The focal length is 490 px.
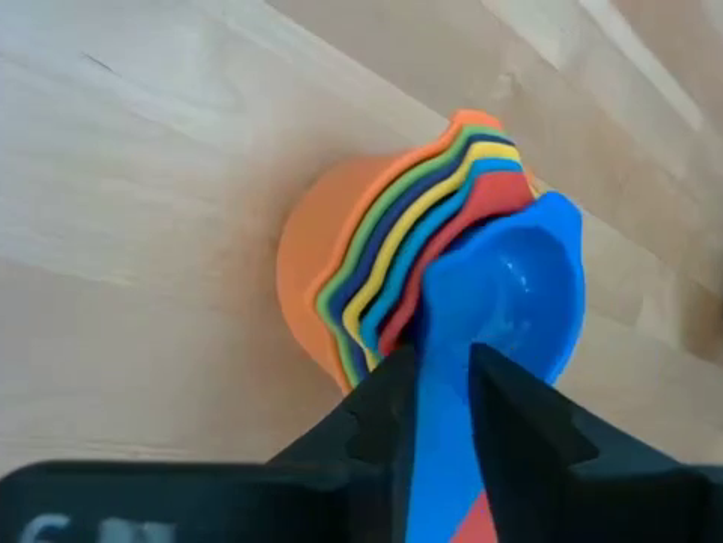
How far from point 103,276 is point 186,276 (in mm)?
23

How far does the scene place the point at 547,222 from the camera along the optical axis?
0.125 meters

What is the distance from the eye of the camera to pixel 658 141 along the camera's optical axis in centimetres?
27.1

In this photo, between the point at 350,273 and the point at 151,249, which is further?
the point at 151,249

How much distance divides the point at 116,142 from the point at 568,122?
194 millimetres

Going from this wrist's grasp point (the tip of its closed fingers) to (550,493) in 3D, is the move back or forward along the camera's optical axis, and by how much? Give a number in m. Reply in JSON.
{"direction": "back", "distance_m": 0.048}

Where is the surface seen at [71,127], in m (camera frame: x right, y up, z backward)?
(-0.077, 0.038, -0.134)

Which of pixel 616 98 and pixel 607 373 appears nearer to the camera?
pixel 616 98

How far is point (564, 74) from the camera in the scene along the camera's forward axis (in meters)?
0.222

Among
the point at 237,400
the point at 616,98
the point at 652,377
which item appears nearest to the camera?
the point at 237,400

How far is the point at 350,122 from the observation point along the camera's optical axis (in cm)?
17.4

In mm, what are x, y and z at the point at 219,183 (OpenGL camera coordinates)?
(-44, 27, -156)

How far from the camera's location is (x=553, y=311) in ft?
0.448

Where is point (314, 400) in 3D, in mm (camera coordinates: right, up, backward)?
(-18, -50, -189)

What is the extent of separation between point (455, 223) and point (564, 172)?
0.484 feet

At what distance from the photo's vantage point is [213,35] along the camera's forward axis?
0.481ft

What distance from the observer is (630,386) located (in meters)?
0.307

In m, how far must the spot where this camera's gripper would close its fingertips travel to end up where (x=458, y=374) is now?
0.019

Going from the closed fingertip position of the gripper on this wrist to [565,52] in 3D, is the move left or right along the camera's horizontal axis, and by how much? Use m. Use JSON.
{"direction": "right", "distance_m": 0.077}

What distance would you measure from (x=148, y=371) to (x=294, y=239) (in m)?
0.062

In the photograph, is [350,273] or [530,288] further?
[530,288]

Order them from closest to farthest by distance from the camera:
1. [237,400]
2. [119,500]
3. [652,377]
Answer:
[119,500] → [237,400] → [652,377]

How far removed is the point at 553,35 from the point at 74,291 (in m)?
0.213

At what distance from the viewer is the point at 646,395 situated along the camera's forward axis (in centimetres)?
32.1

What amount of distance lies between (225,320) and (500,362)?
0.103 meters

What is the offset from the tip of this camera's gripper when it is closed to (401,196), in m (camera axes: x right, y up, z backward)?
(-0.008, 0.038, -0.009)

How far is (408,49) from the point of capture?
17.9 cm
